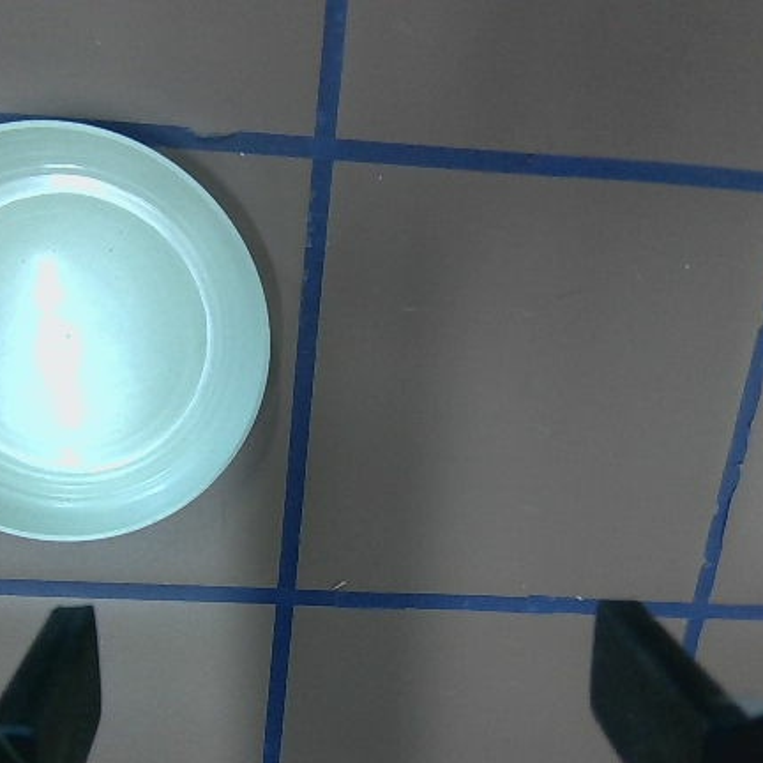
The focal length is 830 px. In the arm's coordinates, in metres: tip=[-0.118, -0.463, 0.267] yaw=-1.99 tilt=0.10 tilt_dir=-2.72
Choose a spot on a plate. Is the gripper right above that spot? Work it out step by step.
Plate: pixel (55, 331)
Where the gripper would land: (280, 356)
Gap right in the picture ≈ -0.110 m
Gap up in the picture ≈ 0.018 m
Picture right, in the arm's axes = (cos(yaw), sin(yaw)) = (cos(-1.99), sin(-1.99)) = (-0.407, -0.913)
Picture up, in the arm's axes = (-sin(yaw), cos(yaw)) = (0.913, -0.407)
Move = gap right * picture right + gap up * picture up = -0.110 * (-0.407, -0.913) + 0.018 * (0.913, -0.407) = (0.061, 0.093) m
Target = tip + move = (-0.118, -0.463) + (0.061, 0.093) = (-0.057, -0.370) m
Distance to move = sqrt(0.061^2 + 0.093^2) = 0.111 m
Lined up (within 0.02 m)? 0.111 >= 0.02, so no
